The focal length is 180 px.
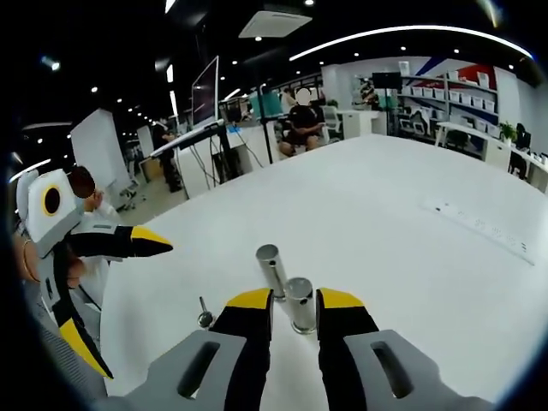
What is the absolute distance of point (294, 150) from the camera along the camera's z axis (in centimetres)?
228.3

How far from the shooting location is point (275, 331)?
0.468 ft

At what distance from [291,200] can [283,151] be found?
207.7cm

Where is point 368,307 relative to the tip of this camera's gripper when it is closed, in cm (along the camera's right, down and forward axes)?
(7.7, 3.5, 2.0)

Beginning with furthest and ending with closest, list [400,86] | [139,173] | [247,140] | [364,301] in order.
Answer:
[139,173]
[400,86]
[247,140]
[364,301]

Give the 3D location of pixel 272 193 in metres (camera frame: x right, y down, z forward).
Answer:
(-0.028, -0.035, 0.394)

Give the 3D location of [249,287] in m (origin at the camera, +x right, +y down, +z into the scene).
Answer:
(-0.042, 0.091, 0.194)

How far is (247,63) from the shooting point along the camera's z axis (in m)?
1.397

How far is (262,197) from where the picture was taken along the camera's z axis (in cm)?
38.7

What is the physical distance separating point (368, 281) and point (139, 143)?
18.002 ft

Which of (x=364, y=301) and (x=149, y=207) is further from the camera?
(x=149, y=207)

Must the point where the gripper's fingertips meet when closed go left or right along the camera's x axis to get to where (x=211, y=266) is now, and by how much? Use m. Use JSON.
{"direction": "left", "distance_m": 0.108}

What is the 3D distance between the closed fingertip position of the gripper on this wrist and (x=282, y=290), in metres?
0.046

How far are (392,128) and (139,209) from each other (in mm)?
5549

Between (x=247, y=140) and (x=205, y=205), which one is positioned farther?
(x=247, y=140)

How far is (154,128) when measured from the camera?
2477 mm

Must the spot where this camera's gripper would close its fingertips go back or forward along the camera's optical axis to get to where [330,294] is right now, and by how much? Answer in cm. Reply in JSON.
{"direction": "back", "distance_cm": 3.3}

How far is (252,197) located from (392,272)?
31.2 centimetres

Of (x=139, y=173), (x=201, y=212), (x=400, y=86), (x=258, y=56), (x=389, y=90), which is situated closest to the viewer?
(x=201, y=212)

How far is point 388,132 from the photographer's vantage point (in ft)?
10.370

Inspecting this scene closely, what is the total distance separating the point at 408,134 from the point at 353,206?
4269 mm

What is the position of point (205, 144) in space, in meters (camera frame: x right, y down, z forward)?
(-0.841, -0.686, 1.699)

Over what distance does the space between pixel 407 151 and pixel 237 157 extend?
186.2 centimetres

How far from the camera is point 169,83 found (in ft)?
9.679

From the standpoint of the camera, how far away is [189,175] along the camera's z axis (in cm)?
175.3

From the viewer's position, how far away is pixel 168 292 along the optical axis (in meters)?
0.192
